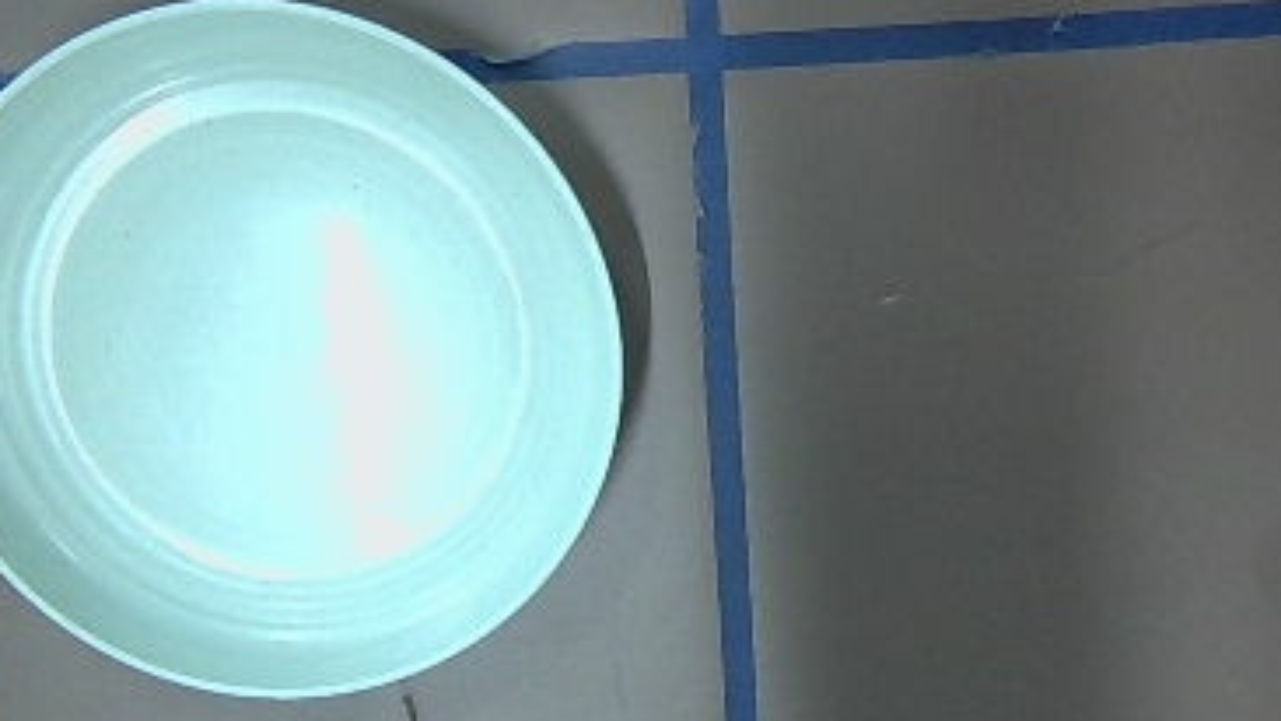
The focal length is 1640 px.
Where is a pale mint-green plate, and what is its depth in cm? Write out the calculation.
Location: (267, 334)
Edge pixels: (262, 1), (262, 694)
Apparent span = 694 - 1 = 693 px
Actual span ≈ 19.9 cm
Distance = focal length · actual span / apparent span = 1640 · 19.9 / 693 = 47.1 cm
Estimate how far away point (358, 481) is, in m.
0.481
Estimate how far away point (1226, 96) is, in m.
0.466
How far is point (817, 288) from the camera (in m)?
0.476
